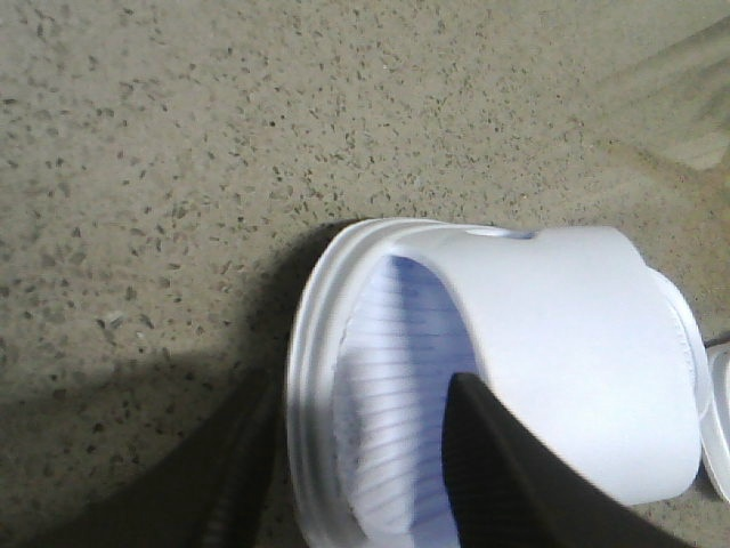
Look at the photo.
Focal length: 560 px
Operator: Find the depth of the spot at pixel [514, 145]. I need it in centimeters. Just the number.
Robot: 26.2
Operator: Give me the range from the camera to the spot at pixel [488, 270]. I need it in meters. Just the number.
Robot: 0.158
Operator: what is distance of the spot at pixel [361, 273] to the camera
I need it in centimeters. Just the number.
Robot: 14.5
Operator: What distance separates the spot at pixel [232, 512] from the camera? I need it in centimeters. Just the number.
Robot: 7.6
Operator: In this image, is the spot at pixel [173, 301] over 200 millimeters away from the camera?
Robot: no
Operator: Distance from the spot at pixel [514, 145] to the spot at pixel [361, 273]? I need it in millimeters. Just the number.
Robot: 147
